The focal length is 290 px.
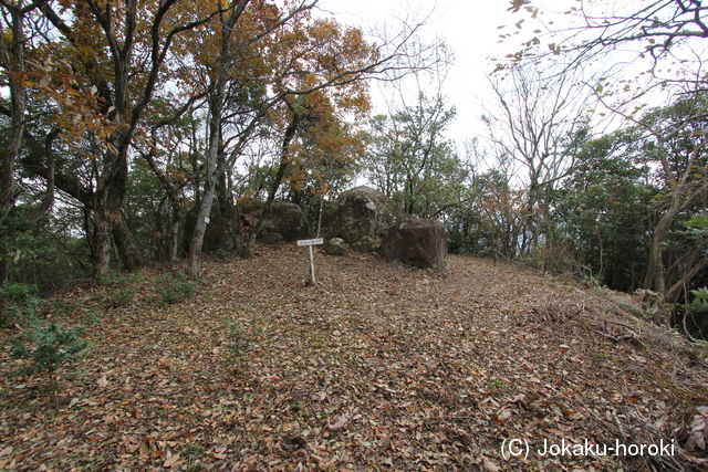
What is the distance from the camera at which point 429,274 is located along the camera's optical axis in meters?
8.17

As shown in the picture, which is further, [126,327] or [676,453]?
[126,327]

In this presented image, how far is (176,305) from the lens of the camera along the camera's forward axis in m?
5.21

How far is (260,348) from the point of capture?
3.78 meters

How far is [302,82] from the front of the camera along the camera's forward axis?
8398 millimetres

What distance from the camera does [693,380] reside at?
3.13m

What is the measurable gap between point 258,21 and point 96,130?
5.86 m

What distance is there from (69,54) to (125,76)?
5.19ft

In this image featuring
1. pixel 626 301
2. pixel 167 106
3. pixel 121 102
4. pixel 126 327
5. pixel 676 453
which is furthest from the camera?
pixel 167 106

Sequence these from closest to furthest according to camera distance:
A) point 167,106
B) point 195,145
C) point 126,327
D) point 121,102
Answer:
1. point 126,327
2. point 121,102
3. point 167,106
4. point 195,145

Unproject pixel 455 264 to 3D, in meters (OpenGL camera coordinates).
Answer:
(3.72, -1.06, -10.80)

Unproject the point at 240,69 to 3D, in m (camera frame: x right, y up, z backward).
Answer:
(-3.03, 4.46, -7.84)

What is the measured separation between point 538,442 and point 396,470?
4.15ft

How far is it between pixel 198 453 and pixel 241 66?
8.40 meters

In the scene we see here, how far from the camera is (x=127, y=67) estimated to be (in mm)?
5121

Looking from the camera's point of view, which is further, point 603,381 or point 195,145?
point 195,145

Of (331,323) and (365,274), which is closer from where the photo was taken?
(331,323)

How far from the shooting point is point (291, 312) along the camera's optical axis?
5039 millimetres

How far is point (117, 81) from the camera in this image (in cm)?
511

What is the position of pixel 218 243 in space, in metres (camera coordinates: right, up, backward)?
(-4.66, -0.27, -10.11)

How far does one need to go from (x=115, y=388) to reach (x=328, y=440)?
219 centimetres

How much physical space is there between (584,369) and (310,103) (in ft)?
27.9

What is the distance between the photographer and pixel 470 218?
15406 mm
